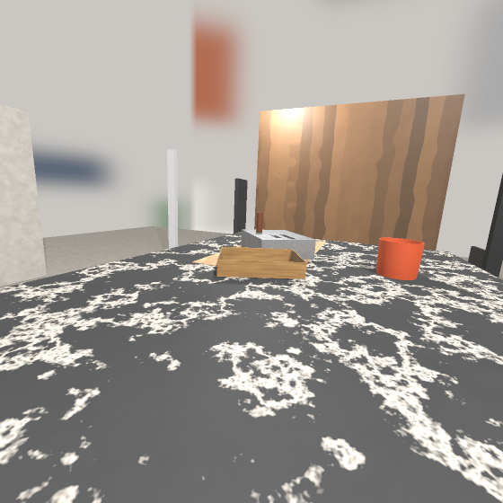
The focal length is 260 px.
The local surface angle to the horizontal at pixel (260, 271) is 90°.
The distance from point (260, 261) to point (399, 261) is 254 mm.
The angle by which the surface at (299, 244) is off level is 87°.
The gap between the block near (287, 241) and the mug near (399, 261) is 133 mm.
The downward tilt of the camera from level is 11°.
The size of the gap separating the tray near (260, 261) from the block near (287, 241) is 9 mm.
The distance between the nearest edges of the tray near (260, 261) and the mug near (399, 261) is 155 mm.
